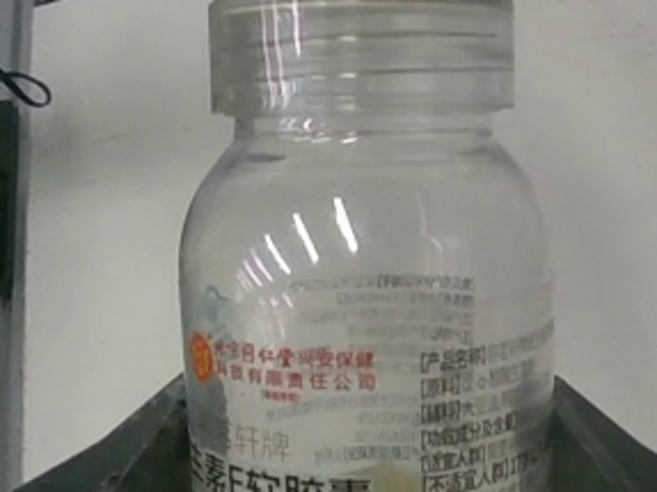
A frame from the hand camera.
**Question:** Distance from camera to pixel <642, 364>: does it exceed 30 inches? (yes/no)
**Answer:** no

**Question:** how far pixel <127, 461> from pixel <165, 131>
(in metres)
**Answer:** roughly 0.598 metres

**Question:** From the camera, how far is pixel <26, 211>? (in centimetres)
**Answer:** roughly 65.4 centimetres

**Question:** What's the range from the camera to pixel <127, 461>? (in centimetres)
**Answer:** roughly 10.3 centimetres

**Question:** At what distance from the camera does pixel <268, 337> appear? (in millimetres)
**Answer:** roughly 104 millimetres

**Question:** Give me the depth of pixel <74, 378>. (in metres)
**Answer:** roughly 0.549 metres

